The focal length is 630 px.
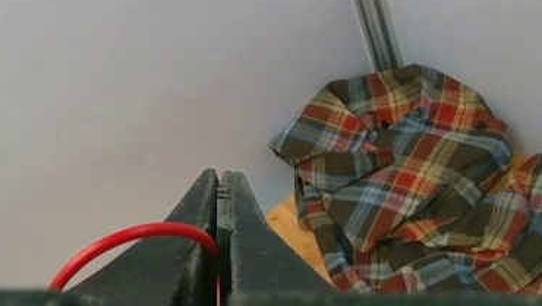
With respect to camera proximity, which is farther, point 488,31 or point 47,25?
point 488,31

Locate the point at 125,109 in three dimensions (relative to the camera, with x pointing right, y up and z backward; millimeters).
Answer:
(-170, 52, -725)

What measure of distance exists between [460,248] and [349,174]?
157 millimetres

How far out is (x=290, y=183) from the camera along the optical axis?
0.893 meters

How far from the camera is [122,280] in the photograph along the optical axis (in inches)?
3.28

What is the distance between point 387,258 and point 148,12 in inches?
14.91

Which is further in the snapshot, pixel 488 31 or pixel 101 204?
pixel 101 204

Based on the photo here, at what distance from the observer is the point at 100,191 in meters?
0.756

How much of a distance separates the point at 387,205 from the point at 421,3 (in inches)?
9.75

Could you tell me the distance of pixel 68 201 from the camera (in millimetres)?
740

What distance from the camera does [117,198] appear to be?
0.773 metres

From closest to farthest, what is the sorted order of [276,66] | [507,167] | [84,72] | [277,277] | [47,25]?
[277,277] < [47,25] < [84,72] < [507,167] < [276,66]

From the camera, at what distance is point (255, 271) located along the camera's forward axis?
0.282ft

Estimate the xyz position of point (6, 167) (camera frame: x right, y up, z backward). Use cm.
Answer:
(-29.0, -1.6, -68.2)

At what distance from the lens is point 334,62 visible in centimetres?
85.3

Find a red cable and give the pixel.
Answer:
(126,236)

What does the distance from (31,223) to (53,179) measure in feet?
0.196

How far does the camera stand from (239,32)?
0.757 meters
